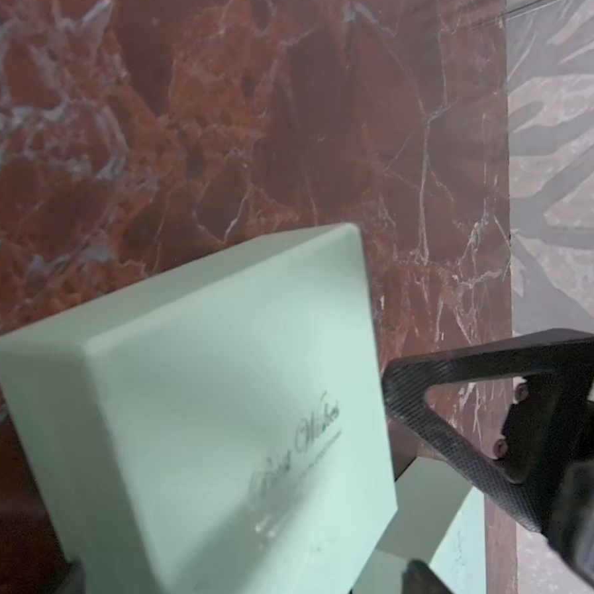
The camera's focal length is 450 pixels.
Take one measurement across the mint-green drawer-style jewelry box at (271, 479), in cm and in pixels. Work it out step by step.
True size ~ 9.3 cm
Endpoints: (69, 558), (386, 436)
Size in pixels = sqrt((386 - 69)**2 + (558 - 436)**2) = 340 px
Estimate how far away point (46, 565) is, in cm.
9.5
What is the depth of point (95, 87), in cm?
10.3
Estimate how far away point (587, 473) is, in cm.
7.0
